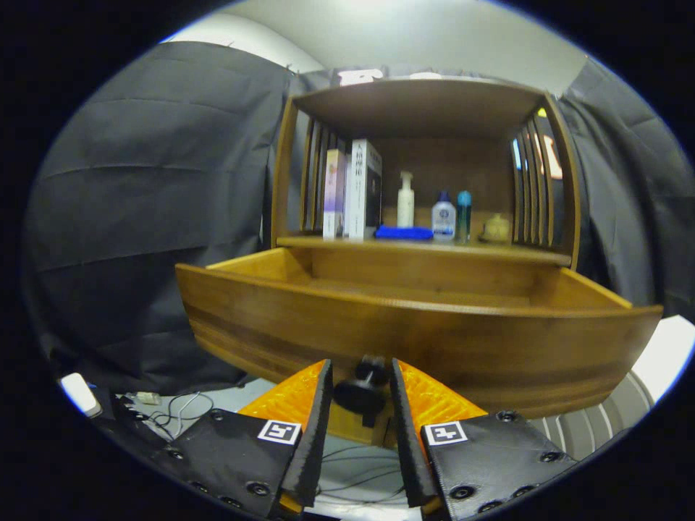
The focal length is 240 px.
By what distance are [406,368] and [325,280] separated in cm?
43.6

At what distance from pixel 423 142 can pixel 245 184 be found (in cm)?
75.9

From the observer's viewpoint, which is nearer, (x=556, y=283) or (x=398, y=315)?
(x=398, y=315)

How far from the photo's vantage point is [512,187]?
21.43 inches

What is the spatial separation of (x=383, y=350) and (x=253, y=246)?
940 mm

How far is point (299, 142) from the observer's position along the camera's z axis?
35.24 inches

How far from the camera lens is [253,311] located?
208 millimetres

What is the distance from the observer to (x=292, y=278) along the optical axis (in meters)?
0.484

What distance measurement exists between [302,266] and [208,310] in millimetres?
288

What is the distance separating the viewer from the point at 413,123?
0.532 m

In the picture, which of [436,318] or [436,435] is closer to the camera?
[436,435]

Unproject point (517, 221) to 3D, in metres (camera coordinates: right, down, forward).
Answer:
(0.469, -0.131, 0.529)

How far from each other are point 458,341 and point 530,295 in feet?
1.183

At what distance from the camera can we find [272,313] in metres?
0.197

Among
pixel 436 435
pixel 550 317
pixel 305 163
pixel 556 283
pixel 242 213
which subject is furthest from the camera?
pixel 242 213

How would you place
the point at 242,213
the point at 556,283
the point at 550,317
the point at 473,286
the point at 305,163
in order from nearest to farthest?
the point at 550,317, the point at 556,283, the point at 473,286, the point at 305,163, the point at 242,213

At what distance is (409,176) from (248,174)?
0.744 meters

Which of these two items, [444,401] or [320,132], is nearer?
[444,401]

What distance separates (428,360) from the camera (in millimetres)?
149

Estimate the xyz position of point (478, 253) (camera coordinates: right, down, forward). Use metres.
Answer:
(0.199, -0.014, 0.322)

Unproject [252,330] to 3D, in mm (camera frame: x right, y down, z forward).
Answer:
(-98, 79, 217)

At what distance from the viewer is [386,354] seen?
0.161 metres

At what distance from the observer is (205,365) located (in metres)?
0.820
